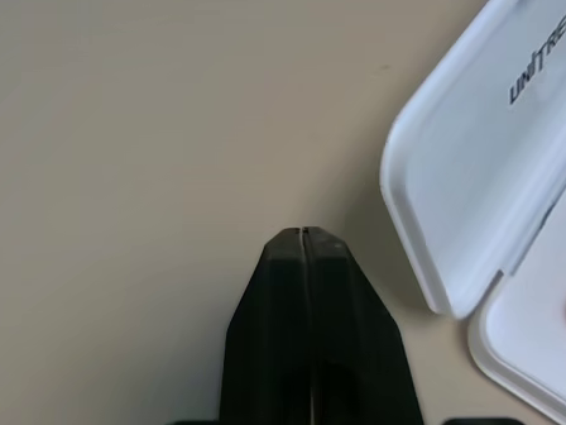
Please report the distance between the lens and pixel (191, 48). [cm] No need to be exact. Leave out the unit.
27
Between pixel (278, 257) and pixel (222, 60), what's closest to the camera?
pixel (278, 257)
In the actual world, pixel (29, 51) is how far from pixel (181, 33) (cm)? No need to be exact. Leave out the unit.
9
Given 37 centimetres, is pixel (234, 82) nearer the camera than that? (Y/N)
Y.
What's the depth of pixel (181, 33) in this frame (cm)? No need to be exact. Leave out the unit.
28
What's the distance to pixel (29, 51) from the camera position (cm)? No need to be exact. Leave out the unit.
28
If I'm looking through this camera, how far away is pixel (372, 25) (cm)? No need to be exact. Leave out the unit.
28
